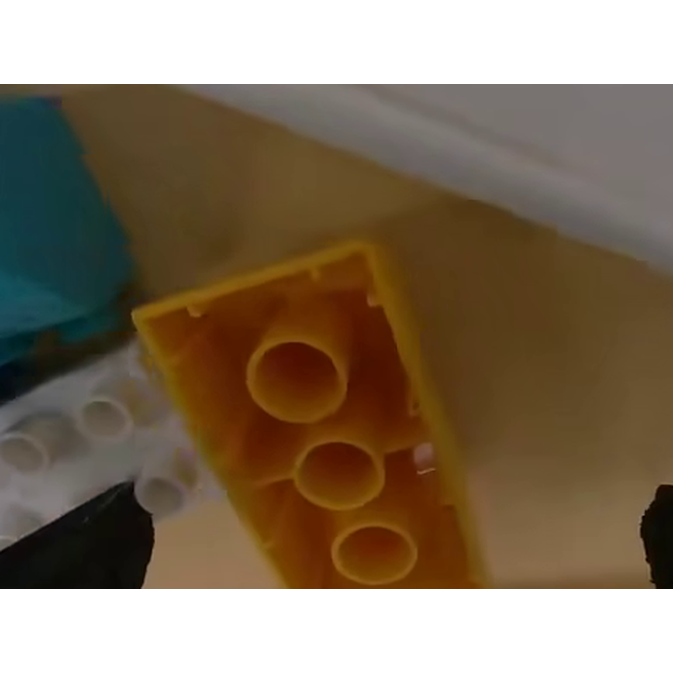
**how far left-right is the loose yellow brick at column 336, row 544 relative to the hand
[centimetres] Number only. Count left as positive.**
0.9

